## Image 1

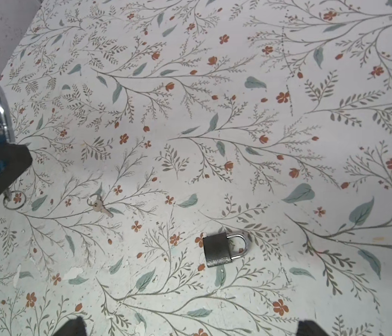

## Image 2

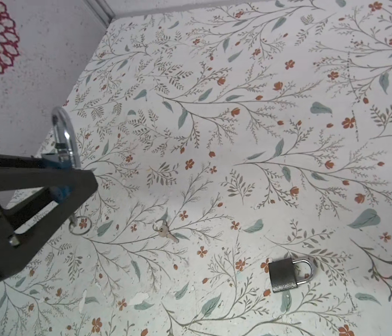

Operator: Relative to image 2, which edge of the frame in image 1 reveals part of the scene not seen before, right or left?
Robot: right
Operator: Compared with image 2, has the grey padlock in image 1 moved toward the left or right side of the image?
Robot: left
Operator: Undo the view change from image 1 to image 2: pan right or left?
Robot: right
